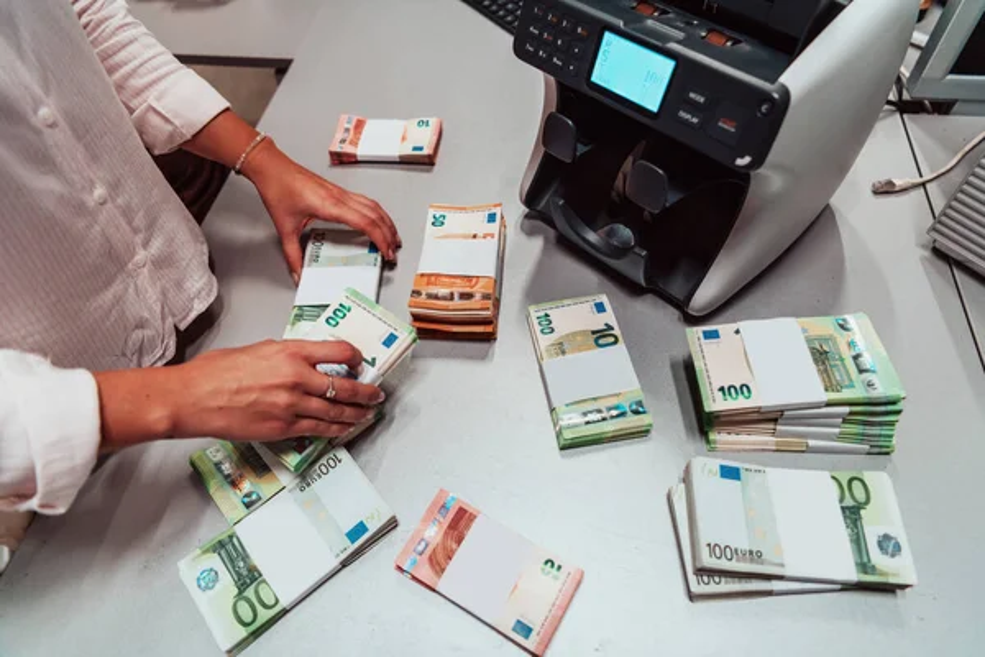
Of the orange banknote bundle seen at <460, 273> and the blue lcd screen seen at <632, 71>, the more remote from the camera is the orange banknote bundle.
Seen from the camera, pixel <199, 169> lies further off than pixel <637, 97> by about 31 centimeters.
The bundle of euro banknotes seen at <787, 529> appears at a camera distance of 61 centimeters.
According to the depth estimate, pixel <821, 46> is 59 centimeters from the camera.
